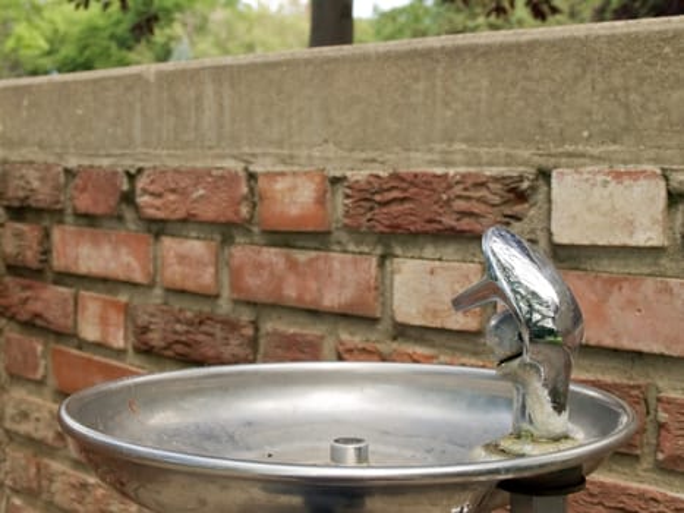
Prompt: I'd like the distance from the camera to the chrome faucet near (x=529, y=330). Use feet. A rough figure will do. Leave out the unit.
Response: 4

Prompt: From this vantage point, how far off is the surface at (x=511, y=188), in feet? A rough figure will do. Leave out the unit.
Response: 5

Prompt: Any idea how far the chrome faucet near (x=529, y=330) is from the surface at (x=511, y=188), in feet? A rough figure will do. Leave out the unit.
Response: 1

